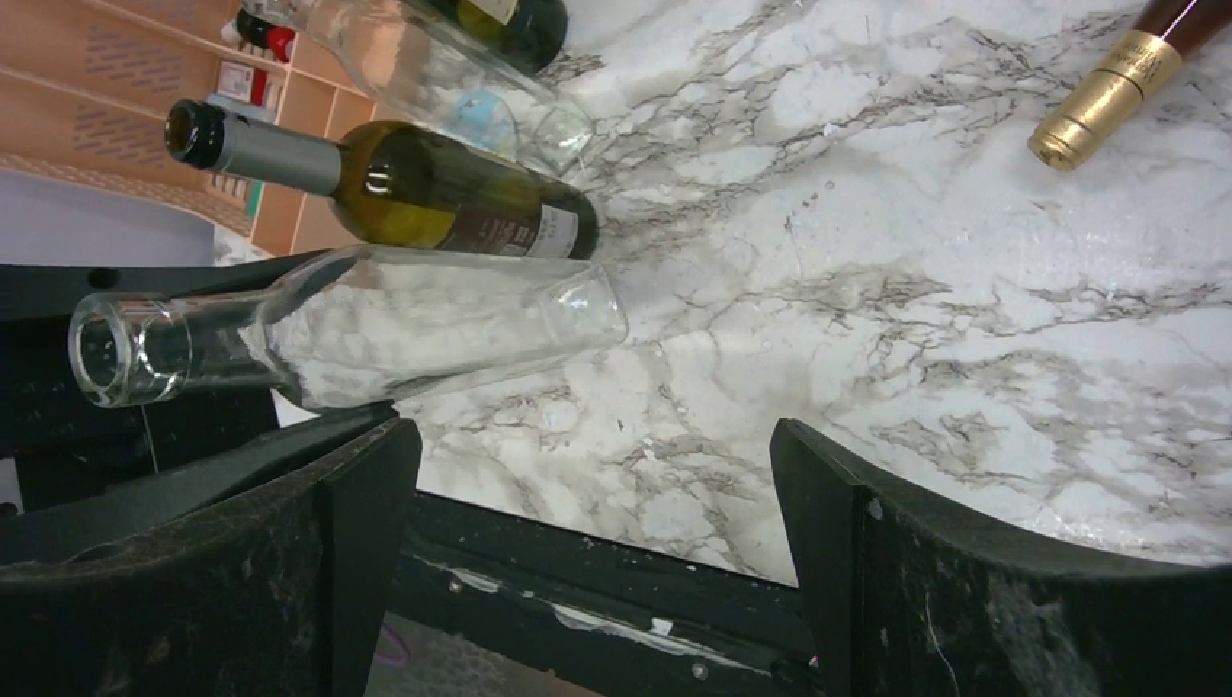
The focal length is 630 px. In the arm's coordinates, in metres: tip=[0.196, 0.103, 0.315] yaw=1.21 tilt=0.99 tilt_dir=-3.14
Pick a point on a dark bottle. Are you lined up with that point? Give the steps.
Dark bottle: pixel (519, 37)
Where the gripper would land, going straight down: (840, 389)
Error right in the picture ≈ -0.219 m
Error up in the picture ≈ 0.270 m
Picture right, in the arm's axes = (cos(yaw), sin(yaw)) = (cos(1.21), sin(1.21)) = (0.353, 0.936)
Picture up, in the arm's axes = (-sin(yaw), cos(yaw)) = (-0.936, 0.353)
Move = error right × picture right + error up × picture up = -0.219 × (0.353, 0.936) + 0.270 × (-0.936, 0.353) = (-0.330, -0.110) m
Goal = tip + move = (0.196, 0.103) + (-0.330, -0.110) = (-0.134, -0.007) m
Length of the move = √((-0.330)² + (-0.110)²) = 0.348 m
Lined up (within 0.02 m)? 0.348 ≥ 0.02, so no
